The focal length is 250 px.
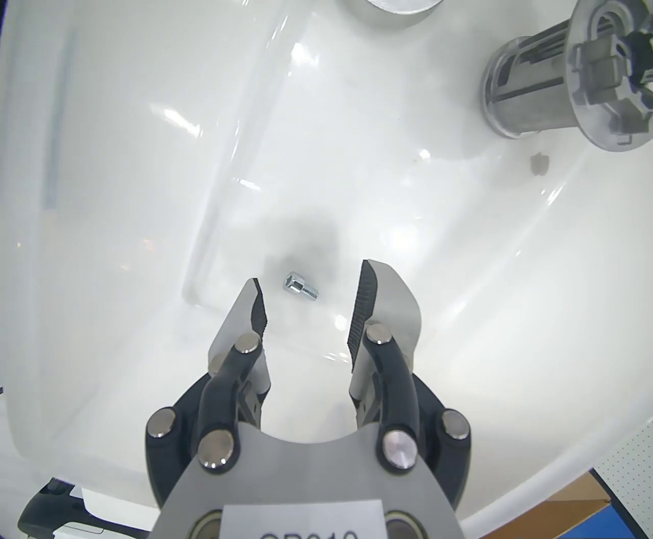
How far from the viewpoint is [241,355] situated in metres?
0.077

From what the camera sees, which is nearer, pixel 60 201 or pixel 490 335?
pixel 60 201

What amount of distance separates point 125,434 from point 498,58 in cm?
37.2

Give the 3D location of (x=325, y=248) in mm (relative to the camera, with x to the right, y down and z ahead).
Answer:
(3, -10, 146)

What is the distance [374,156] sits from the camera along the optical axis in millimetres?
126

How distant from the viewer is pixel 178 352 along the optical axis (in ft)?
0.567

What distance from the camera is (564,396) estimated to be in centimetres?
22.1

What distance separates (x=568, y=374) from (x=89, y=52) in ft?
1.343

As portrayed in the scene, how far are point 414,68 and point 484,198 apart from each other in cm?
8.1

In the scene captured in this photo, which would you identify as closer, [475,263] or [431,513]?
[431,513]

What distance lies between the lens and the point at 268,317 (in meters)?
0.165

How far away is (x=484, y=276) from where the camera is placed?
0.157m

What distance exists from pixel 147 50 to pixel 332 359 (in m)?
0.207

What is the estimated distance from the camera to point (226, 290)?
155mm

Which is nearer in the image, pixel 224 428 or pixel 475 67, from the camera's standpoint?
pixel 224 428

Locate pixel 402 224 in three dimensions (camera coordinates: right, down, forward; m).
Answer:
(0.049, -0.024, 0.143)

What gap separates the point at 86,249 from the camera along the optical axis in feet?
0.456
